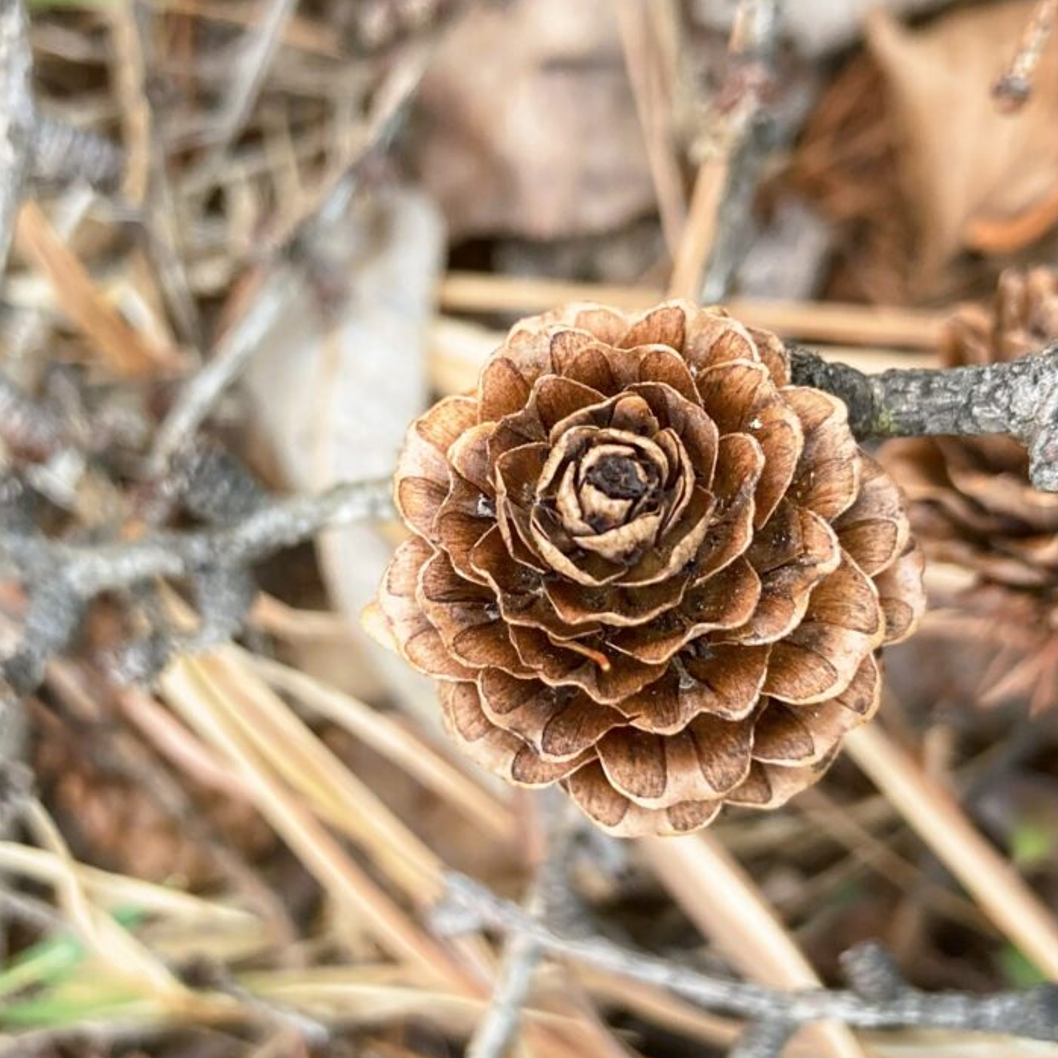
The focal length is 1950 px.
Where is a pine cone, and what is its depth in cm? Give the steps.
Position in the image: (646, 567)
Endpoints: (446, 400), (837, 740)
Size in the image = √((837 − 446)² + (740 − 400)²) = 518 px
True size ≈ 2.5 cm
Depth = focal length × true size / size in the image = 1950 × 2.5 / 518 = 9.4 cm
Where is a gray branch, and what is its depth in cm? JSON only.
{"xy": [776, 1004], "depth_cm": 11.2}
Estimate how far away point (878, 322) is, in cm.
13.5
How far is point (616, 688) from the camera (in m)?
0.092
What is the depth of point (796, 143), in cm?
14.2
